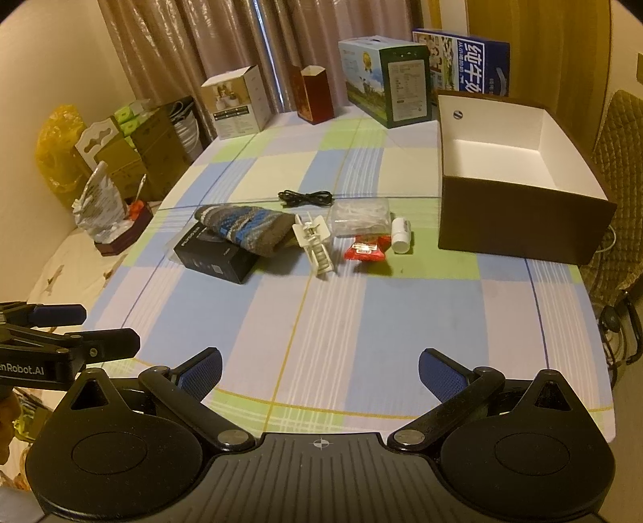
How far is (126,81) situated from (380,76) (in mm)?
1900

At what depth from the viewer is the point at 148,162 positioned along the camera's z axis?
1.137 metres

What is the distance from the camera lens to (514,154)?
0.494m

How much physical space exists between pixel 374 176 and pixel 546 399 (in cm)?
50.4

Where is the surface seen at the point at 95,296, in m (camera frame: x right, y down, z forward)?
(-0.857, 0.068, 0.907)

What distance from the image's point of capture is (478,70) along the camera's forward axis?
0.476 metres

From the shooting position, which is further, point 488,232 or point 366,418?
point 488,232

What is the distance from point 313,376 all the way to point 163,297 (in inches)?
10.91

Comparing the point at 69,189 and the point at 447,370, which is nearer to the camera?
the point at 447,370

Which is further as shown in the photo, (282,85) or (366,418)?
(282,85)

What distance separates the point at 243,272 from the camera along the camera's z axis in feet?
1.348

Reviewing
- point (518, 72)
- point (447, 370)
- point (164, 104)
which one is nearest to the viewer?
point (447, 370)

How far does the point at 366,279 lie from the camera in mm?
376

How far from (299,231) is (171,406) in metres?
0.320

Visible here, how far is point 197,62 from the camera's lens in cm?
129.4

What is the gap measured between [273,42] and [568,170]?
4.898ft

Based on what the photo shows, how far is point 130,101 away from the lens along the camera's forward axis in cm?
150.6

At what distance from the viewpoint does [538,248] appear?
0.320m

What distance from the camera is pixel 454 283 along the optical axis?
1.131 feet

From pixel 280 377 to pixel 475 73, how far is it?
2.323 feet

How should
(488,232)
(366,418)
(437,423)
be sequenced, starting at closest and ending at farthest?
(437,423) → (366,418) → (488,232)

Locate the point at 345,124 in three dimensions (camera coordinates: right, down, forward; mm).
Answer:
(61, -385, 685)

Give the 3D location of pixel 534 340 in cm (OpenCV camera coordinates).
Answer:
(24.0, 6.9, 27.0)
